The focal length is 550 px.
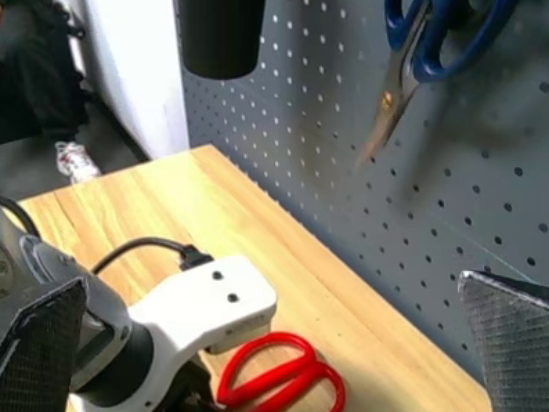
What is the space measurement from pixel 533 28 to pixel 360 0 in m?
0.140

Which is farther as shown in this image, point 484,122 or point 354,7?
point 354,7

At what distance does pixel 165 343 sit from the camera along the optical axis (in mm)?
280

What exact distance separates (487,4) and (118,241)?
399 mm

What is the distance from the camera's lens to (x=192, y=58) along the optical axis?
0.443 m

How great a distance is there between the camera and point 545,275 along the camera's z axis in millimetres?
335

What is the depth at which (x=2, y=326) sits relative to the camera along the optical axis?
7.2cm

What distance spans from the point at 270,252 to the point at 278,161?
0.400ft

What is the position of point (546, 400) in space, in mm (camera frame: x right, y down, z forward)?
(39, 28, 79)

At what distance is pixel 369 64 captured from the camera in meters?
0.412

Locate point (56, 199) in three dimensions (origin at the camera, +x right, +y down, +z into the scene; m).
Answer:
(-0.258, -0.008, 0.627)

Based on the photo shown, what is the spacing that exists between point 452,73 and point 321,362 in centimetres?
22.0

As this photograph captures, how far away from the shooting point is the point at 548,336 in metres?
0.080

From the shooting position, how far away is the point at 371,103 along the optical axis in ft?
1.395

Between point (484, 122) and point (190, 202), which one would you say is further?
point (190, 202)

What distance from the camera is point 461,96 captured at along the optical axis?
34.4 centimetres

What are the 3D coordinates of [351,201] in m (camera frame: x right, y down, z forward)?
(0.068, -0.004, 0.500)

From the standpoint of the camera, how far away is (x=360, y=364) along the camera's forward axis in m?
0.409

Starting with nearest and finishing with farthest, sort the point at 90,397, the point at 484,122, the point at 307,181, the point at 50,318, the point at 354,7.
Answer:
the point at 50,318 → the point at 90,397 → the point at 484,122 → the point at 354,7 → the point at 307,181

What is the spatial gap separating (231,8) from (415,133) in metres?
0.157

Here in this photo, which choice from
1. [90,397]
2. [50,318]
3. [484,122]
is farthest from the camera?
[484,122]

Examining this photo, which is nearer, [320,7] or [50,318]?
[50,318]

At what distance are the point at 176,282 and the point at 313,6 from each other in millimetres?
260
